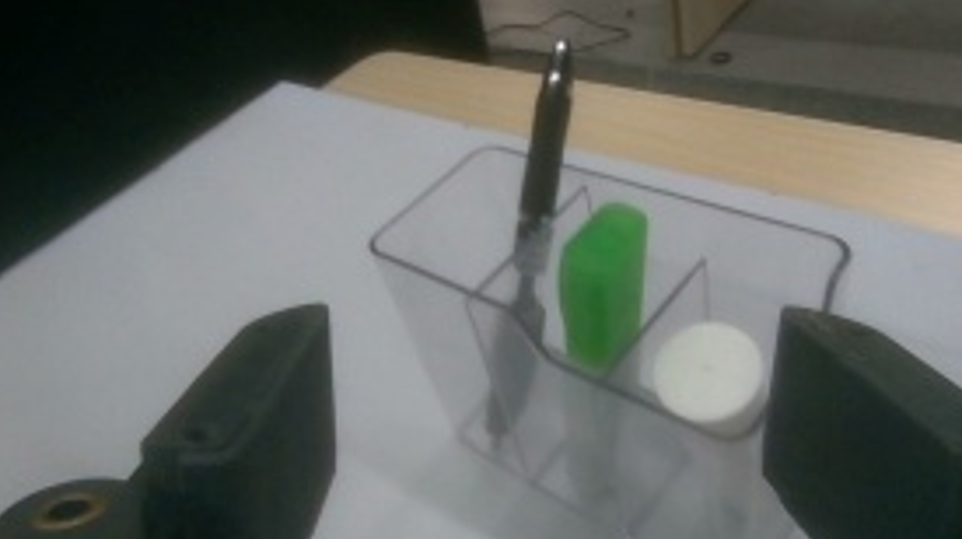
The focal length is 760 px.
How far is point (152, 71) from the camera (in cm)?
111.1
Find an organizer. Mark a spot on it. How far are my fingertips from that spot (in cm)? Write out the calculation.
Where the fingertips would meet: pixel (541, 349), depth ≈ 11.2 cm
Organizer: pixel (578, 432), depth ≈ 22.3 cm
Ahead = object depth - fingertip depth = 22.3 - 11.2 = 11.1 cm
Right of the fingertips ≈ 2.0 cm
Down from the fingertips ≈ 3.1 cm
Total distance = sqrt(ahead^2 + right^2 + down^2) = sqrt(11.1^2 + 2.0^2 + 3.1^2) = 11.7 cm
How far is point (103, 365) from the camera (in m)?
0.391
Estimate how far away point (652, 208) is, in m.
0.230
